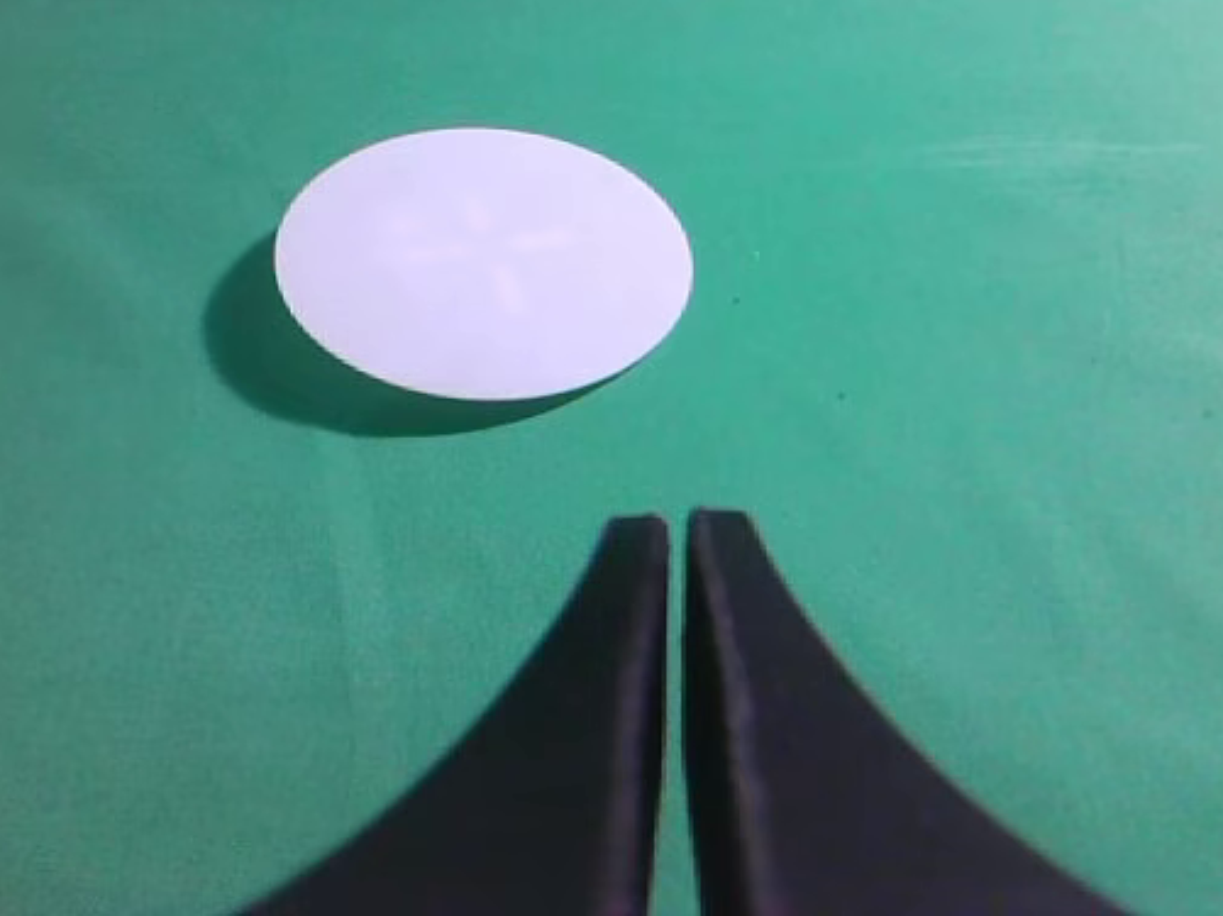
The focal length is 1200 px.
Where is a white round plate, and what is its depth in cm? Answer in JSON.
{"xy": [469, 262], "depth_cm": 34.2}
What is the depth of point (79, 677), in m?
0.250
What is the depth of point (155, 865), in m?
0.221
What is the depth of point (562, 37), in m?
0.459
